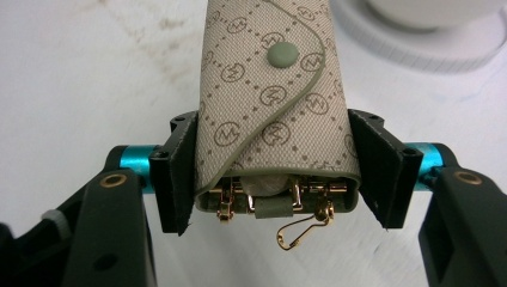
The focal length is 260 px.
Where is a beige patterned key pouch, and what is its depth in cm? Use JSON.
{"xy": [275, 134], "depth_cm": 8.9}
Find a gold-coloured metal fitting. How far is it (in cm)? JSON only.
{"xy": [324, 208], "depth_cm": 9.1}
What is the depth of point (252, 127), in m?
0.090
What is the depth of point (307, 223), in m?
0.147
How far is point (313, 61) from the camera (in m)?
0.098
